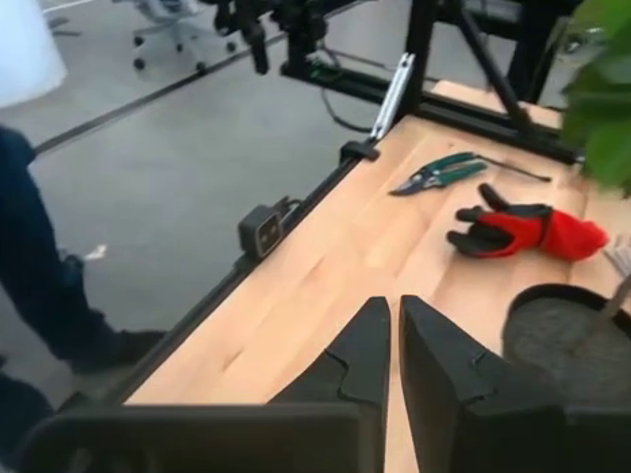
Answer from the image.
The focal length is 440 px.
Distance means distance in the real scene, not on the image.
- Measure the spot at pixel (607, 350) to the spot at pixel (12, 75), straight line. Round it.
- It's about 3.0m.
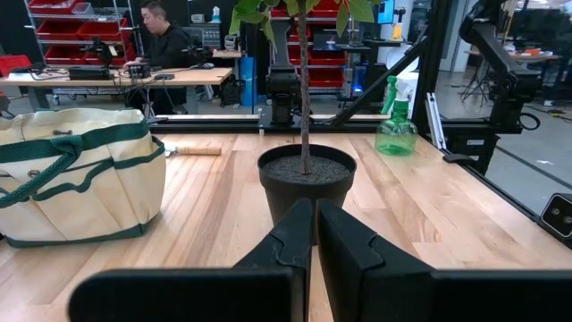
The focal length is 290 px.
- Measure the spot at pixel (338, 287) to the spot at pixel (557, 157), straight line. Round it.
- It's about 3.4m.
